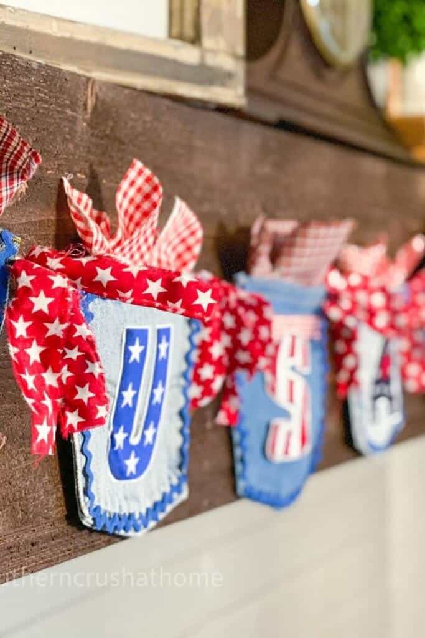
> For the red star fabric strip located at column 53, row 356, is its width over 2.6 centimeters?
Yes
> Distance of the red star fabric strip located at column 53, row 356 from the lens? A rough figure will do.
66 centimeters
